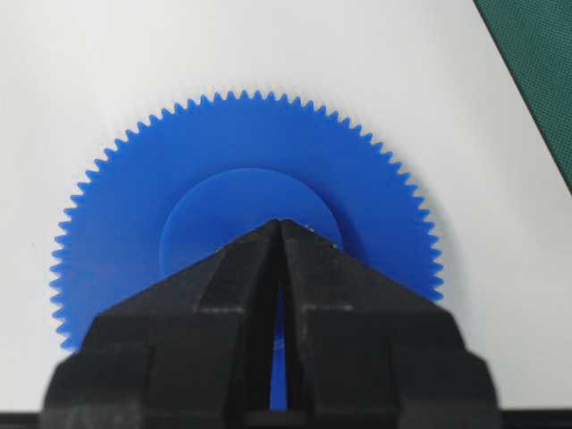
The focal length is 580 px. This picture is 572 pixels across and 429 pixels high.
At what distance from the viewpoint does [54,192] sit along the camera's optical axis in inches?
8.38

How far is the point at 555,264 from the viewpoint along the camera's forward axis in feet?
0.702

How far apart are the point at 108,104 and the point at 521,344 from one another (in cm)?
17.7

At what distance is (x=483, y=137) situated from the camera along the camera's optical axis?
228 mm

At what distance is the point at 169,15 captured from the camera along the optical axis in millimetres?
236

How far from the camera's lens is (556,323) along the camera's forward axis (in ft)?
0.680

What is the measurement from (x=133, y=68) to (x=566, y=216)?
0.177m

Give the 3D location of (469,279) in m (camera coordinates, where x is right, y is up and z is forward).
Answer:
(0.068, -0.021, 0.211)

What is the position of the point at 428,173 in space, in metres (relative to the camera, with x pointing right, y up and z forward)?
(0.056, 0.019, 0.221)

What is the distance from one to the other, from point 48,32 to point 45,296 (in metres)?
0.107

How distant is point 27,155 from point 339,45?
128mm

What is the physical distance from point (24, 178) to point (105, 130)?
0.034 metres

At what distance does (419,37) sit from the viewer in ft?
0.783

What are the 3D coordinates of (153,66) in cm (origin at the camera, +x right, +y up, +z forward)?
(-5.1, 6.2, 23.0)

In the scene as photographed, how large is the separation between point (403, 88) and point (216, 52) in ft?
0.249

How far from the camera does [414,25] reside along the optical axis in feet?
0.787

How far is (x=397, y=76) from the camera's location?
233 mm

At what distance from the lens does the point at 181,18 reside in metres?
0.236
